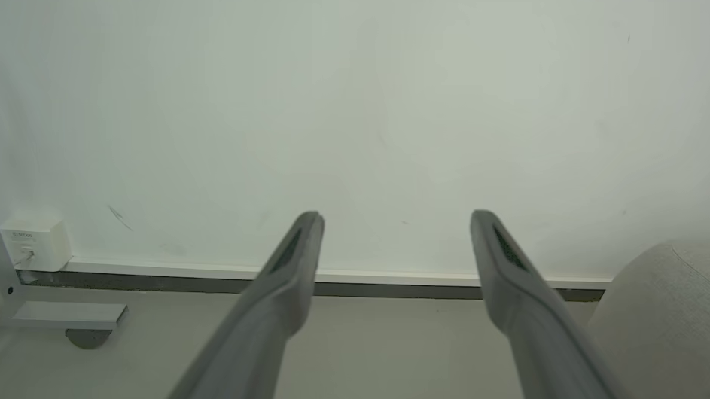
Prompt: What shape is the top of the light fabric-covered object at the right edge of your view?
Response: Rounded, like a dome

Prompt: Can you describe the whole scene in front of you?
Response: I'm facing a plain pale wall with a few scuff marks, with a light baseboard strip and a dark band where it meets the floor. My two grey gripper fingers reach up from the bottom of the view with nothing between them. A white box and part of a metal frame are on the left, and a rounded, light fabric object is on the right.

Prompt: Which is farther from the spot the photo was taken from, point (388,211) or the spot at (704,343)?
Response: point (388,211)

Prompt: depth of point (107,17)
Roughly is fine.
Response: 554 mm

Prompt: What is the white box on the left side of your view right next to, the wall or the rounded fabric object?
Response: The wall

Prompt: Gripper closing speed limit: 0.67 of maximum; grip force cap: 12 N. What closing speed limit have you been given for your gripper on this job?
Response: My gripper's closing speed limit is 0.67 of maximum.

